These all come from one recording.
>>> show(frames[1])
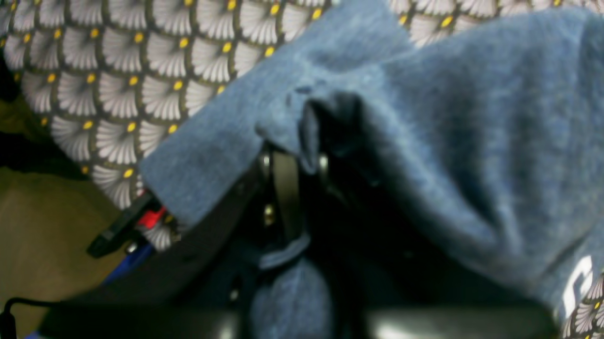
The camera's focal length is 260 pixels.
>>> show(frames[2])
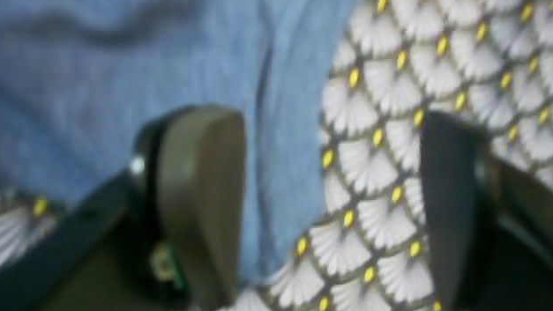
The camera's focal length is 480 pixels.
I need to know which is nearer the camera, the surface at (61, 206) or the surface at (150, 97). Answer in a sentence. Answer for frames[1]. Of the surface at (61, 206) and the surface at (150, 97), the shallower in depth is the surface at (150, 97).
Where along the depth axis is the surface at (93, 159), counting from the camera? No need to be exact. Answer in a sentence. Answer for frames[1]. From the look of it, the surface at (93, 159) is 16 cm from the camera.
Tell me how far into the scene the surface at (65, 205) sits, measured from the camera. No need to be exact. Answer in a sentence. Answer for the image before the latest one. Looking through the camera, the surface at (65, 205) is about 78 cm away.
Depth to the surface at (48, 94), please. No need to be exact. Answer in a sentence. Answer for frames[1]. Measured from the camera, the surface at (48, 94) is 16 cm away.
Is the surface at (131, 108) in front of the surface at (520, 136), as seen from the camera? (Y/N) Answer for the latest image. Y
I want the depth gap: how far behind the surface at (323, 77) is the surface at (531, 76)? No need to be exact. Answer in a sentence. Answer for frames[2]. The depth gap between the surface at (323, 77) and the farther surface at (531, 76) is 4 cm.
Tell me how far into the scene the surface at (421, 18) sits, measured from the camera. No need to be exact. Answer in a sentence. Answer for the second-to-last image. The camera sees the surface at (421, 18) at a depth of 17 cm.
